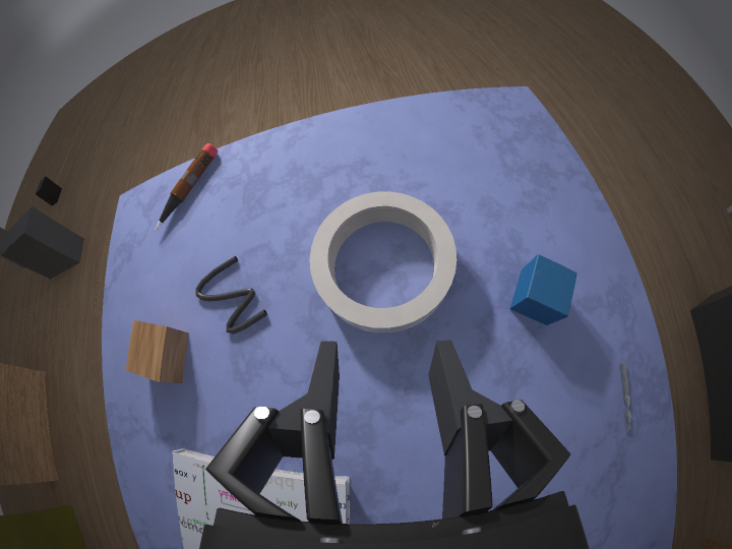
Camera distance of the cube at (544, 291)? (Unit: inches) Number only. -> 6.9
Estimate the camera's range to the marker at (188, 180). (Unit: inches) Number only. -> 10.4
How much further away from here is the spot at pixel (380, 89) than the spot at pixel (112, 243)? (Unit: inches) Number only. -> 46.5
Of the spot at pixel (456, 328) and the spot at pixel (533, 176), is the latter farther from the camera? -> Yep
